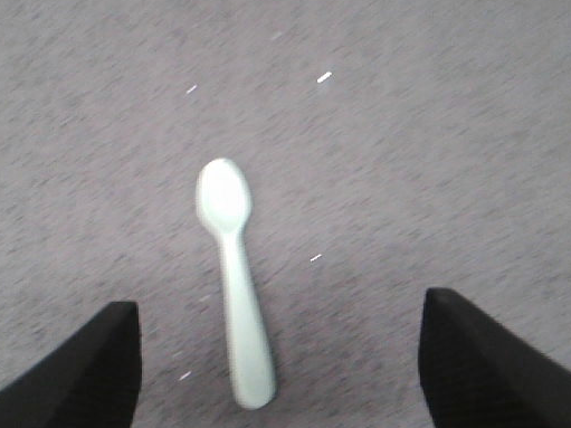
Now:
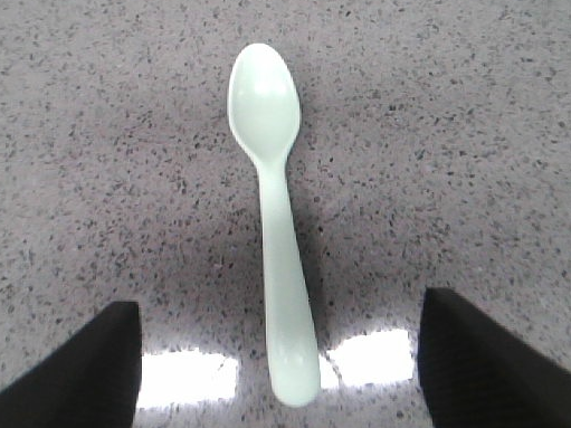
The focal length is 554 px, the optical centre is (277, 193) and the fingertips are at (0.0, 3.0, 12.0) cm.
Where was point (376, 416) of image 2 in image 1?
[318, 414]
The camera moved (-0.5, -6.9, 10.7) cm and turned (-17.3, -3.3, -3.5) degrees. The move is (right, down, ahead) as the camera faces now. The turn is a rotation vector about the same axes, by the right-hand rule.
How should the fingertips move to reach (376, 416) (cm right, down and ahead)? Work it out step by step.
Same point in image 1: (318, 414)
Lens distortion: small
With the camera's turn undone = (318, 414) rotated by (17.3, 3.3, 3.5) degrees = (339, 240)
Disparity in y = 240 - 416 = -176 px
Pixels from centre = 240 - 193 = 47 px
Depth = (focal length * move down - pixels from centre * move ahead) / disparity = (554 * (-6.9) - 47 * 10.7) / (-176) = (-3822.6 - 502.9) / (-176) = -4325.5 / (-176) = 24.6 cm
Right of the camera = (x - centre x) * depth / focal length = (376 - 277) * 24.6 / 554 = 4.4 cm
Down from the camera = (y - centre y) * depth / focal length = (416 - 193) * 24.6 / 554 = 9.9 cm
From the fingertips = (right, down, depth) - fingertips = (4.4, 9.9, 24.6) - (0.0, 3.0, 12.0) = (4.4, 6.9, 12.6) cm
Between the fingers? no
